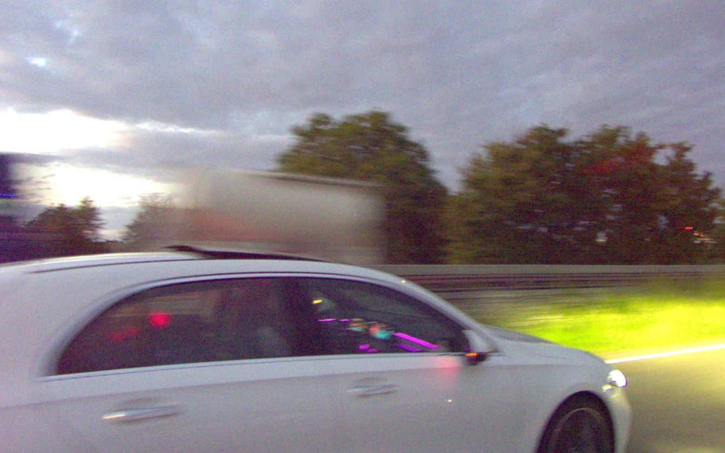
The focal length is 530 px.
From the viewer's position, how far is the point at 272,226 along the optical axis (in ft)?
49.2

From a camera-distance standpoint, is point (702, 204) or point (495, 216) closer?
point (495, 216)

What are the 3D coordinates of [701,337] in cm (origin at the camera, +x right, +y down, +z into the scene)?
(583, 183, 906)

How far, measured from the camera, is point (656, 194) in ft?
107

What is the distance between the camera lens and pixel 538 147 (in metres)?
30.7

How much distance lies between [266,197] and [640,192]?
27.6 meters

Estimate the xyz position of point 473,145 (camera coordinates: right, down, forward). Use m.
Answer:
(5.79, -4.03, 28.00)

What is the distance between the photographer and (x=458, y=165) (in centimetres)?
3009

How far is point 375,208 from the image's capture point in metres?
16.7

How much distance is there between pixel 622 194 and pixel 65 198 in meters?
31.4

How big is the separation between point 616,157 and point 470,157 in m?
11.4

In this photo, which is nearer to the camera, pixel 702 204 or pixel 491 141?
pixel 491 141

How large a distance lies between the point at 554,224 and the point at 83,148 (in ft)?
88.8

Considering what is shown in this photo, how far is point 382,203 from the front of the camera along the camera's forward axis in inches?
667

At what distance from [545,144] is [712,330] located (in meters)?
23.2

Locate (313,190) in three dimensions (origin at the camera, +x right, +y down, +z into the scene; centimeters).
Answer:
(-145, -104, 1586)

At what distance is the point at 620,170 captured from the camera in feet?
112

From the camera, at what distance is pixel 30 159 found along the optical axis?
12.2 meters

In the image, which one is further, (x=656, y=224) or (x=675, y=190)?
(x=675, y=190)

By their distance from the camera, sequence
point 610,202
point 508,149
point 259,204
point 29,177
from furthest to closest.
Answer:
point 610,202 → point 508,149 → point 259,204 → point 29,177

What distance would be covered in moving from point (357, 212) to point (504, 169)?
536 inches

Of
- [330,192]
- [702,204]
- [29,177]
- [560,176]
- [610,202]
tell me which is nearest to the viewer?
[29,177]

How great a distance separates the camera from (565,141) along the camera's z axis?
30.6m
